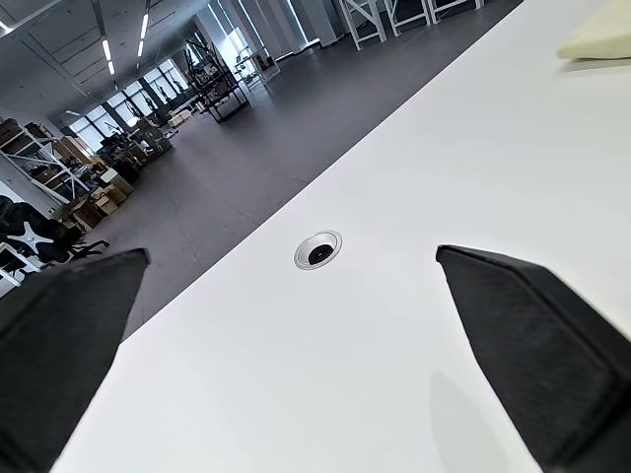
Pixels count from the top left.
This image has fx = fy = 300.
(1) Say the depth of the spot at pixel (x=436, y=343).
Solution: 0.22 m
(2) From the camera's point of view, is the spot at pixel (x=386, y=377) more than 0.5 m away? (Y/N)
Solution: N
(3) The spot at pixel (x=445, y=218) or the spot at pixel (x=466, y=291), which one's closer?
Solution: the spot at pixel (x=466, y=291)
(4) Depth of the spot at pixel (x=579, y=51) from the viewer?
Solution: 0.39 m
